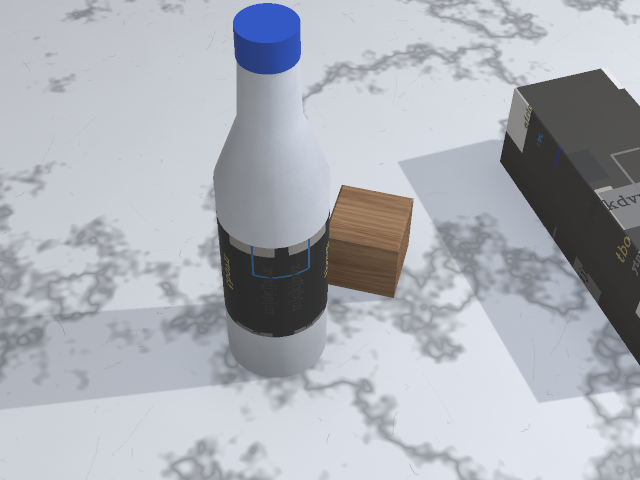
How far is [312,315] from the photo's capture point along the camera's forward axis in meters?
0.560

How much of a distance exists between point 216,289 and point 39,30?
32.0 centimetres

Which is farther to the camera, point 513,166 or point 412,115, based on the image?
point 412,115

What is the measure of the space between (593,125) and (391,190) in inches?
5.65

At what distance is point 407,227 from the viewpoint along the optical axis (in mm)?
625

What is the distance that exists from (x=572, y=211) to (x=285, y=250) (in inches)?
8.58

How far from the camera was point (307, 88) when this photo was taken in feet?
2.533

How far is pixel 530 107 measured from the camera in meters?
0.653

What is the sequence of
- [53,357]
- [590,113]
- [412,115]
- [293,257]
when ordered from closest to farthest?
[293,257] < [53,357] < [590,113] < [412,115]

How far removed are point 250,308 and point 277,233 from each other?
0.066 meters

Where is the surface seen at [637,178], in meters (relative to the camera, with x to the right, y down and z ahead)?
(0.194, -0.038, 0.609)

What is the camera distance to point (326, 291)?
0.566 m

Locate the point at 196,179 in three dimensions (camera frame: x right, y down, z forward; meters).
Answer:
(-0.087, -0.043, 0.703)

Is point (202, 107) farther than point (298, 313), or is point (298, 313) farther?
point (202, 107)

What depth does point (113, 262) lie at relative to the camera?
65.0 centimetres

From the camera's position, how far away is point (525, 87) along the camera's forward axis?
2.187ft

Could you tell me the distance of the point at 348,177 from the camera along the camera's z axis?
70.6cm
